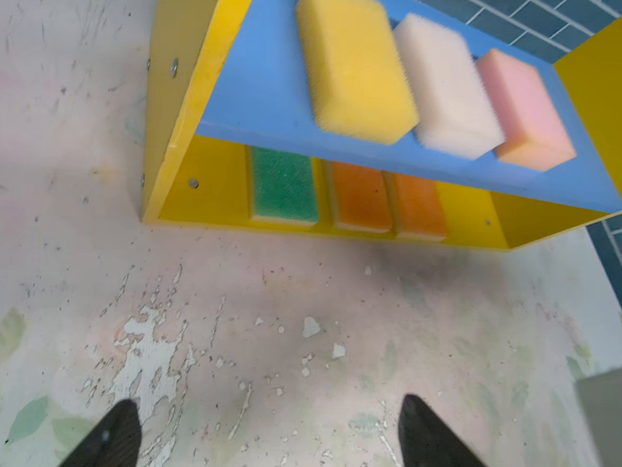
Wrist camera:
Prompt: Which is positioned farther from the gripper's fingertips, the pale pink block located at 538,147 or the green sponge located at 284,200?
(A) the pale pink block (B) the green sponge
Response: (A) the pale pink block

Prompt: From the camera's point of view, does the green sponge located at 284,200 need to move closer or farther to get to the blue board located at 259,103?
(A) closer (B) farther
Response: (A) closer

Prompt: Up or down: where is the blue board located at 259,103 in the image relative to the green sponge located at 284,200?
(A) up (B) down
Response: (A) up

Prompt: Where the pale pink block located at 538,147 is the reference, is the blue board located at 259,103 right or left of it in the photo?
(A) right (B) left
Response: (B) left

